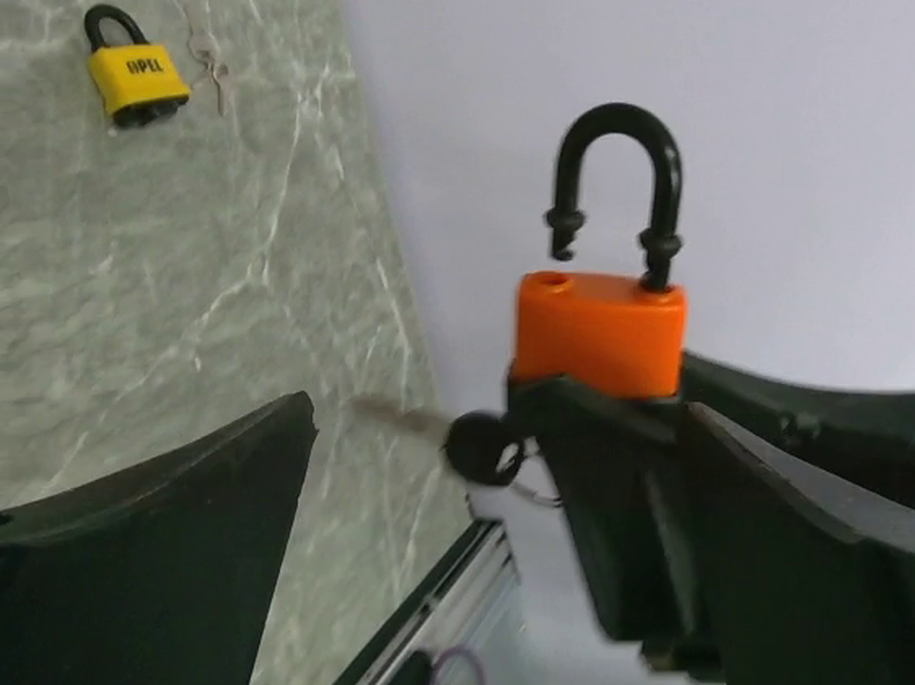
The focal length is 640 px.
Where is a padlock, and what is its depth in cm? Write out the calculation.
Pixel: (135, 75)
Edge pixels: (96, 82), (159, 45)
Apparent size = sqrt((159 - 96)^2 + (82 - 45)^2) = 73 px
Actual size ≈ 4.4 cm
Depth = focal length * actual size / apparent size = 640 * 4.4 / 73 = 38.6 cm
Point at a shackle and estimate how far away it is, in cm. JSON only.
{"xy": [609, 119], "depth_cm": 14.2}
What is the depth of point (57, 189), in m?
0.361
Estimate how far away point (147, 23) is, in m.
0.422
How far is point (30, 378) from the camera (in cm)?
33.9
